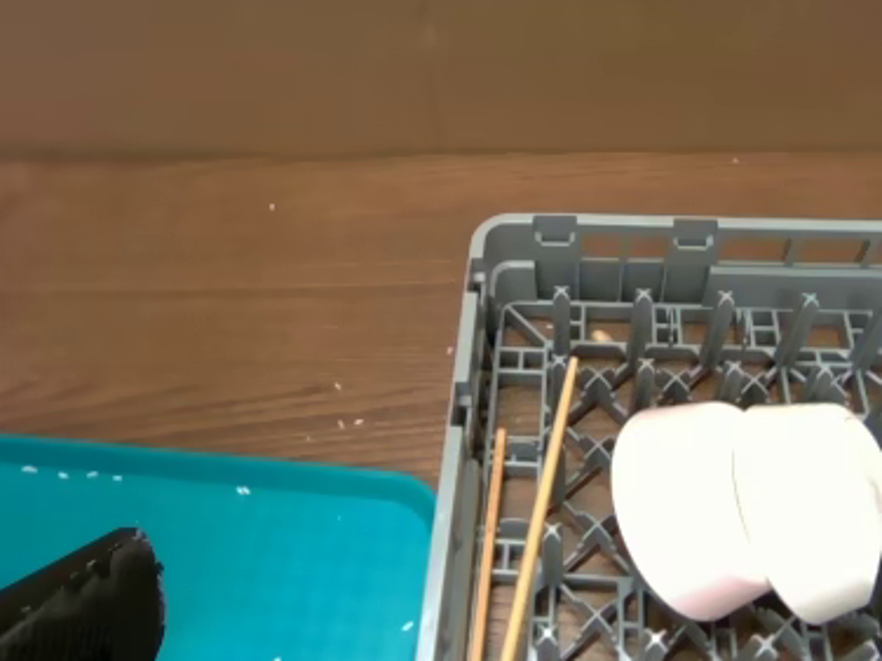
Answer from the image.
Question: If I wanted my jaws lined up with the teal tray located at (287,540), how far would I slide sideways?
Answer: 153 millimetres left

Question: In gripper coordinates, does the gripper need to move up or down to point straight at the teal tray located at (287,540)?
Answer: down

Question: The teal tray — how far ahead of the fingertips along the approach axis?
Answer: 311 millimetres

